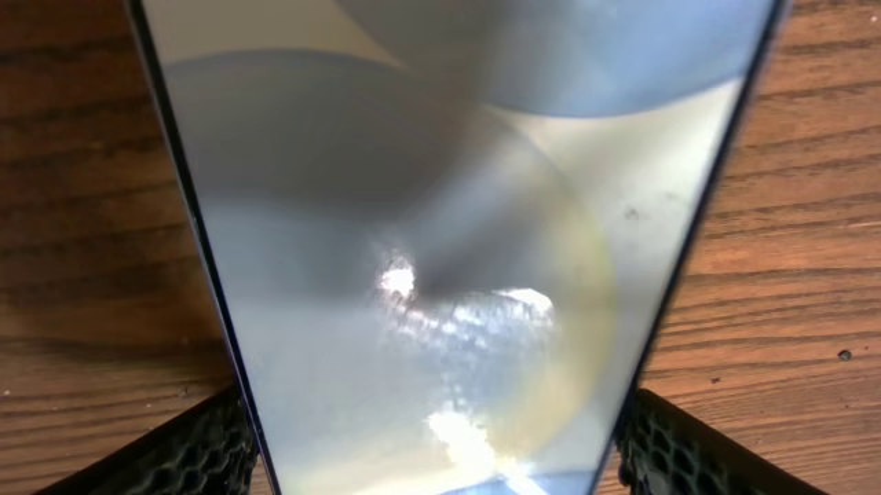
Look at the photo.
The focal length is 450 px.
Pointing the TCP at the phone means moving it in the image up.
